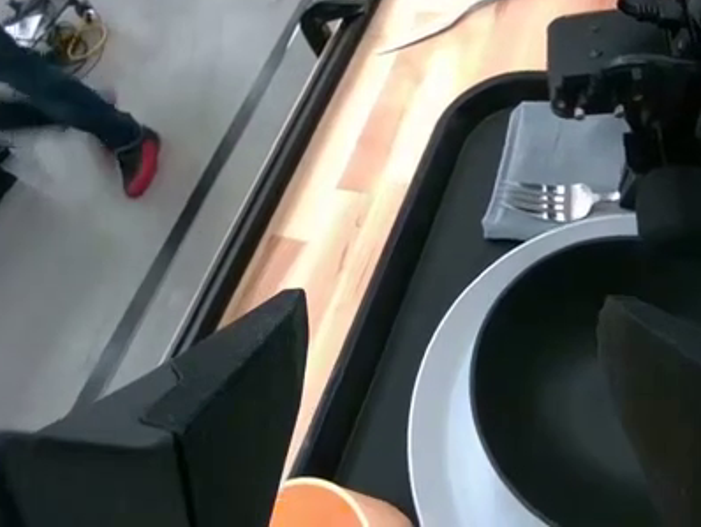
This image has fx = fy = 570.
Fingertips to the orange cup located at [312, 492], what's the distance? 230mm
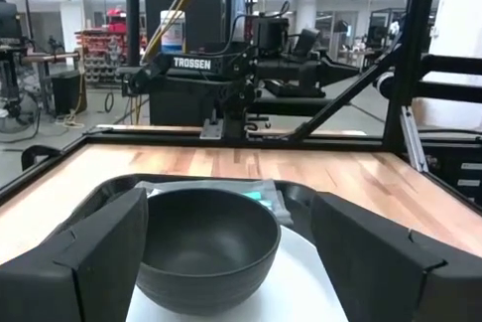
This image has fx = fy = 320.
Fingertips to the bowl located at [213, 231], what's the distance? 251mm
